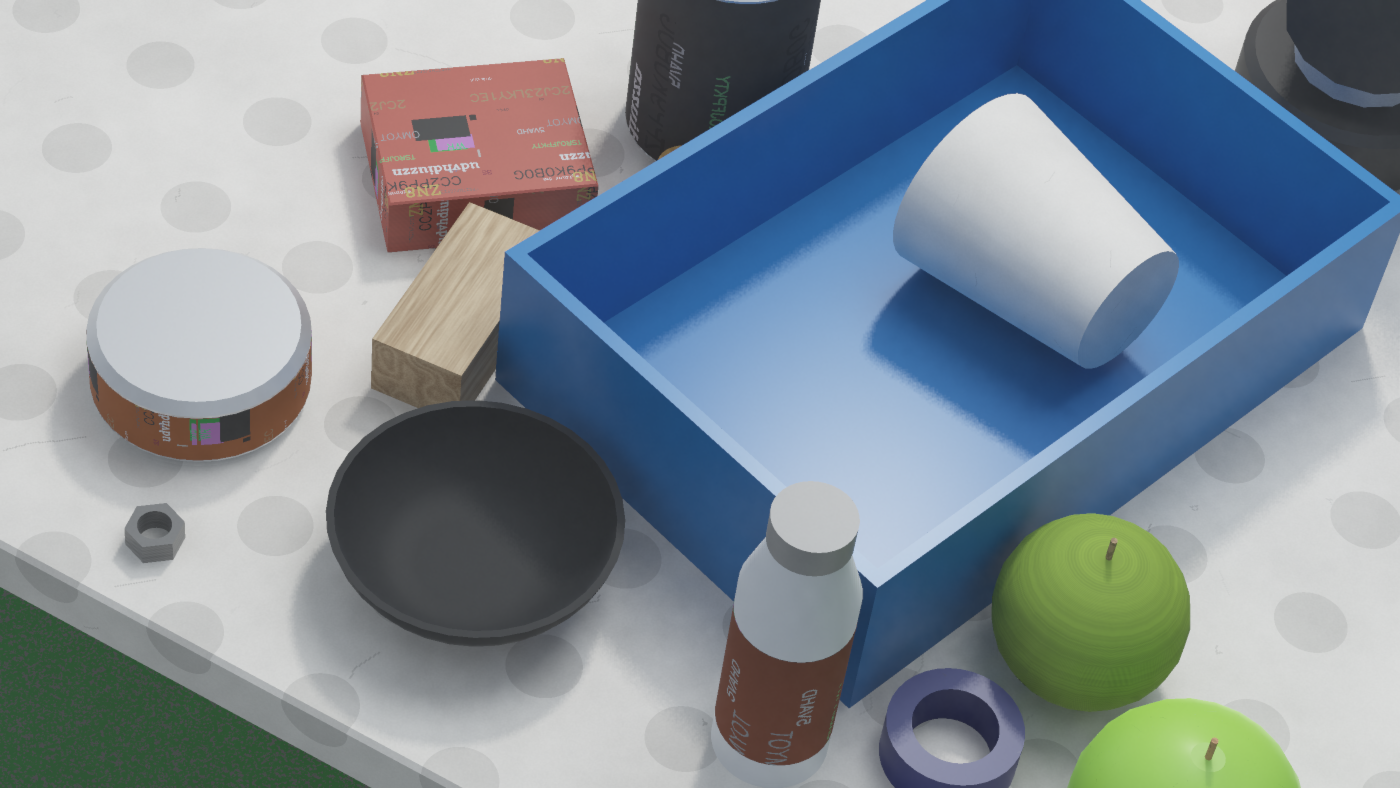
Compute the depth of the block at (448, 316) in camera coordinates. About 1.23 m.
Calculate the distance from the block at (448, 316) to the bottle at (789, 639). About 0.23 m.
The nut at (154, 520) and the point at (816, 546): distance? About 0.28 m.
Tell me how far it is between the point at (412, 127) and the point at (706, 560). About 0.23 m.
